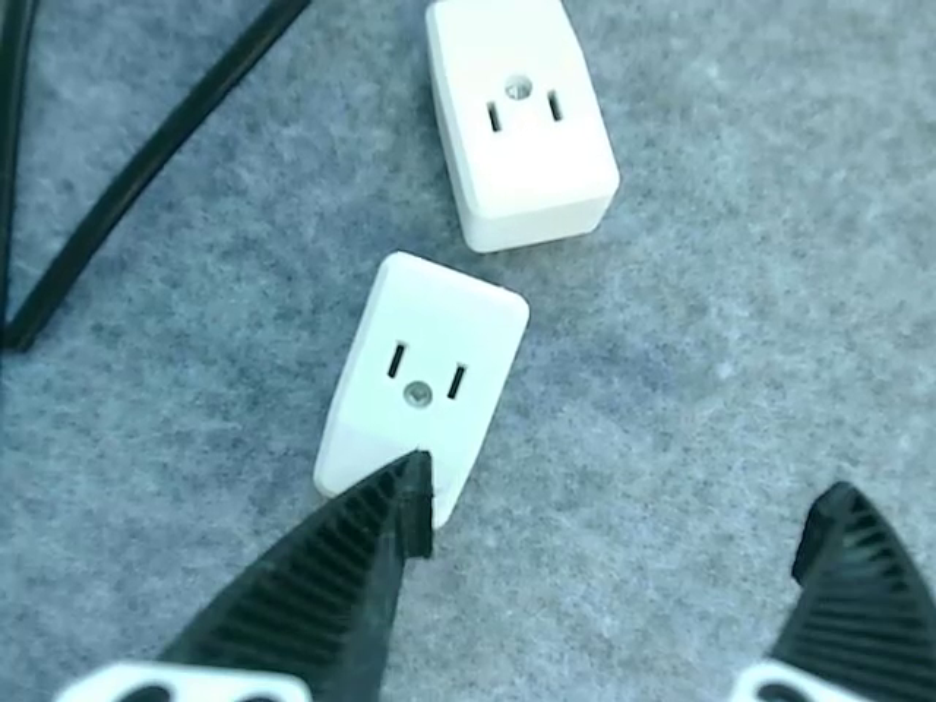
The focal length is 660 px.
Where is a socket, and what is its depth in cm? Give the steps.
Position in the image: (423, 364)
Edge pixels: (344, 366), (490, 418)
Apparent size = √((490 − 344)² + (418 − 366)²) = 155 px
Real size ≈ 3.1 cm
Distance from the camera = focal length × real size / apparent size = 660 × 3.1 / 155 = 13.2 cm
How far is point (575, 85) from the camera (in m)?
0.14
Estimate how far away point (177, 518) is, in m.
0.14
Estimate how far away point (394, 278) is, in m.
0.13
